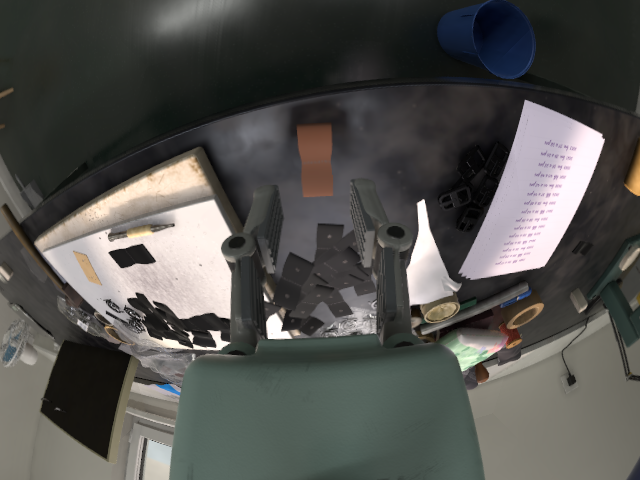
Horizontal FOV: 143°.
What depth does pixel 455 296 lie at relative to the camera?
0.28 metres

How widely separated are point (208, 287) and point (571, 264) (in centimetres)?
55.4

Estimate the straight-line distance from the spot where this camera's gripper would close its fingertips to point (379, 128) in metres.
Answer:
0.09

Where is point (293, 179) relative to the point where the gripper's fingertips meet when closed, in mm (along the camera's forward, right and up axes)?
(59, -18, 33)

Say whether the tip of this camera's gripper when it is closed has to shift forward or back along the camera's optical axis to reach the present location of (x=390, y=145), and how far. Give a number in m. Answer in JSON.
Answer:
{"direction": "forward", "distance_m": 0.040}

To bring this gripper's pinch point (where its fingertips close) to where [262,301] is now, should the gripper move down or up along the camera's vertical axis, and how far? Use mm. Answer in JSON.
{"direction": "down", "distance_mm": 40}

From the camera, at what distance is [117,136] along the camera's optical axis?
81.4cm

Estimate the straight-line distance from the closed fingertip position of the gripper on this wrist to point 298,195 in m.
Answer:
0.07

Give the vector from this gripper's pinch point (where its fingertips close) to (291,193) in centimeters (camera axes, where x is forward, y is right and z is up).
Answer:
(6.8, -2.1, 2.4)

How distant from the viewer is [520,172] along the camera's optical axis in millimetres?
184

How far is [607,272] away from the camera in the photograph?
31.0 cm

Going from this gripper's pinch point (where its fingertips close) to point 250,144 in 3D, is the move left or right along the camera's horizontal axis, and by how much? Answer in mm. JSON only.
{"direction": "left", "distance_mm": 49}

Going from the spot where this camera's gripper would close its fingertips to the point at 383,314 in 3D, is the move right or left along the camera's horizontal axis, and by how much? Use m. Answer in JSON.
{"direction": "right", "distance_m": 0.023}

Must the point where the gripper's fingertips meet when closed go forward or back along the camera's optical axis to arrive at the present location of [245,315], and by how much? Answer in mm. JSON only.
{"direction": "back", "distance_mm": 57}

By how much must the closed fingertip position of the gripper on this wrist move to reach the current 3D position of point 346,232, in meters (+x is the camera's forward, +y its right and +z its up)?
(0.097, 0.026, -0.007)

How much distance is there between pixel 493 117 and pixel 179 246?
0.941 ft

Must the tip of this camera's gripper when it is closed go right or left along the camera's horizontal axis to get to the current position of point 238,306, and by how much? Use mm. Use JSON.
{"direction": "left", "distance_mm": 25}

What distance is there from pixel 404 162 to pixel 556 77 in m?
1.27

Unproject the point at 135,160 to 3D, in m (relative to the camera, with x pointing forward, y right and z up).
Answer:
(0.172, -0.158, 0.068)

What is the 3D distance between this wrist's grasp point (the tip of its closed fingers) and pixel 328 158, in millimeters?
65
